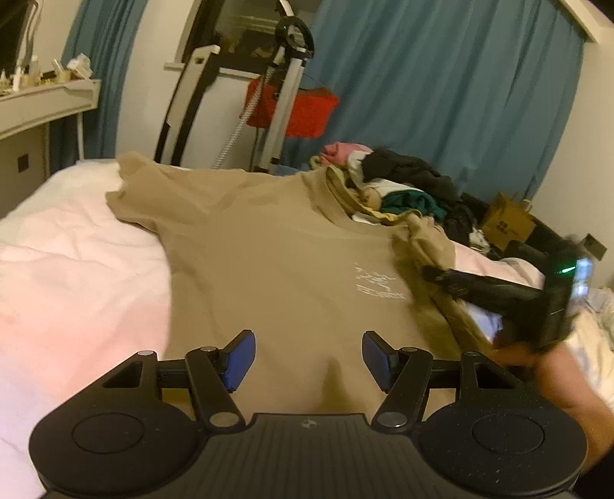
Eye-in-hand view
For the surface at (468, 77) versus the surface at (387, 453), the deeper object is the surface at (468, 77).
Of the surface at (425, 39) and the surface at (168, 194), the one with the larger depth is the surface at (425, 39).
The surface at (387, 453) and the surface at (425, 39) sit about 162.4 centimetres from each other.
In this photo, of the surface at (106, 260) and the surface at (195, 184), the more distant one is the surface at (195, 184).
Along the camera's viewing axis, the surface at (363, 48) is 109.2 centimetres out.
